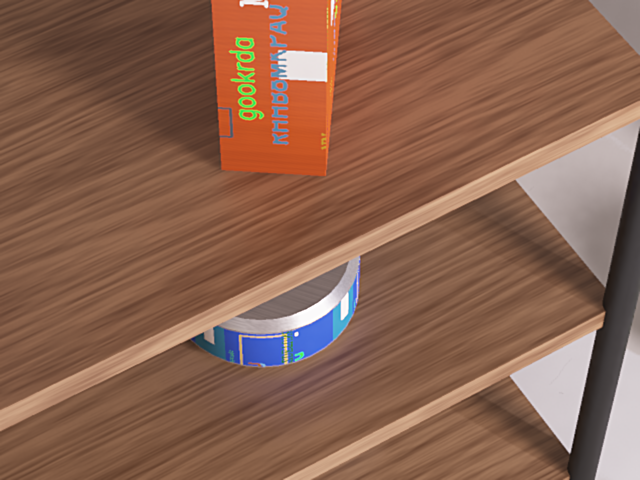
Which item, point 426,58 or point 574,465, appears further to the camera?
point 574,465

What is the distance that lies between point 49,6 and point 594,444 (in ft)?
1.181

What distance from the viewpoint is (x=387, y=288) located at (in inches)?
34.57

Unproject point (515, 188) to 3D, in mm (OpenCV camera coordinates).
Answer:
(91, -24, 912)

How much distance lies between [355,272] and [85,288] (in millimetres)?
179

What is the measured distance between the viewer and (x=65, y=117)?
74.3cm

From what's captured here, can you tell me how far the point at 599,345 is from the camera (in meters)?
0.892

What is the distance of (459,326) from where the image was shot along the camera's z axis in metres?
0.866

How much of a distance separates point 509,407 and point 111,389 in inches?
10.03

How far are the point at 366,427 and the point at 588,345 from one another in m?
0.252

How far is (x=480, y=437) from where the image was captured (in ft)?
3.296

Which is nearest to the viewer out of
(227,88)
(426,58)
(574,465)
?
(227,88)

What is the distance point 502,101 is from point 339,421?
0.557 ft

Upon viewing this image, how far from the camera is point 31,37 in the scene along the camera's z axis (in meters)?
0.767

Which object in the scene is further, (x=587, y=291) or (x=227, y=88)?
(x=587, y=291)

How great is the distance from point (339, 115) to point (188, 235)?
3.12 inches

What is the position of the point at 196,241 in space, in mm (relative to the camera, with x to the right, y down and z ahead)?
(-45, 1, 709)

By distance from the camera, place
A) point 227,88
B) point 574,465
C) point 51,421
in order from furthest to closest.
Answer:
point 574,465, point 51,421, point 227,88

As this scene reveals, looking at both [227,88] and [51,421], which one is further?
[51,421]

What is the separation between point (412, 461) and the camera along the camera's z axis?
0.996 m

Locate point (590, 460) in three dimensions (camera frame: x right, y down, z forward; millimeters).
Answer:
(135, 110, 972)

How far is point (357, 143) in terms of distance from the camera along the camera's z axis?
73.6 cm

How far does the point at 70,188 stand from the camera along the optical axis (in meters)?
0.723
